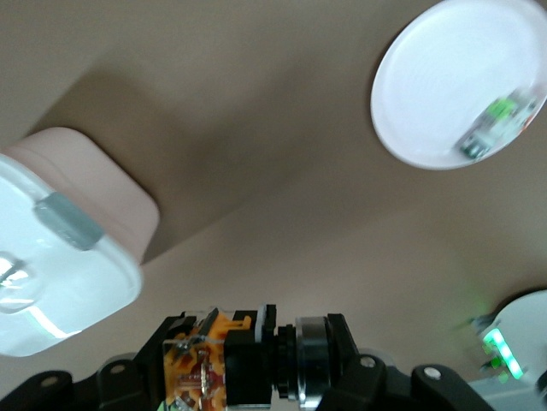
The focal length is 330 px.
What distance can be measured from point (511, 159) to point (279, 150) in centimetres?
29.3

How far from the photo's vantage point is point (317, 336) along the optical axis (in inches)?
5.14

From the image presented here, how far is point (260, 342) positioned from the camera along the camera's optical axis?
0.406 feet

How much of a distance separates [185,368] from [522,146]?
458 millimetres

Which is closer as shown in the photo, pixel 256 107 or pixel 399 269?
pixel 256 107

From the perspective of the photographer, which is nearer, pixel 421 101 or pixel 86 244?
pixel 86 244

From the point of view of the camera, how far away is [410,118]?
0.39m

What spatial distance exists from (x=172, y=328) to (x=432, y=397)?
0.333 ft

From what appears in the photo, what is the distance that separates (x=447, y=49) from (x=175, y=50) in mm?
299

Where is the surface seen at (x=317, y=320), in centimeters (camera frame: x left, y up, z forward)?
(-1.8, -4.9, 14.2)

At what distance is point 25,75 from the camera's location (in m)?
0.41

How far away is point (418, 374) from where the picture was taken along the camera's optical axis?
0.10 m

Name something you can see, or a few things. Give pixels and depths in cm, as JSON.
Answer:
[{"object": "orange switch", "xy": [196, 364], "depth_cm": 12.4}]

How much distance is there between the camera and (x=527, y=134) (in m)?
0.39

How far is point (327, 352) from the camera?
4.94 inches

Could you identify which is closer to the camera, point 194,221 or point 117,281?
point 117,281

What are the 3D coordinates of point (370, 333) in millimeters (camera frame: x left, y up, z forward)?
(-183, -243, 634)

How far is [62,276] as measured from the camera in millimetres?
378
